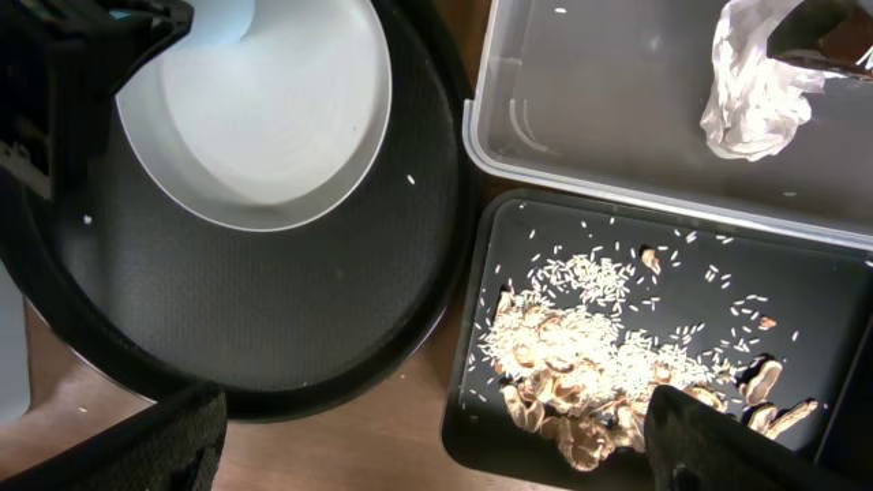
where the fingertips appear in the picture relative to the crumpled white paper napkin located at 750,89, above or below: below
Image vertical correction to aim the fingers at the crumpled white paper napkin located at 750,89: up
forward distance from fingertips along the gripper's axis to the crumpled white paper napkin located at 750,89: 167 mm
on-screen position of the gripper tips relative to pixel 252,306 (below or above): below
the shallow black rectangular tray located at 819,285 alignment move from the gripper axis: right 248 mm, down 71 mm
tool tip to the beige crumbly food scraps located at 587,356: 239 mm
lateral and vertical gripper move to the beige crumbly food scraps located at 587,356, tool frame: right 106 mm, down 126 mm
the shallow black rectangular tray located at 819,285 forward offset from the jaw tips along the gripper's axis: 176 mm
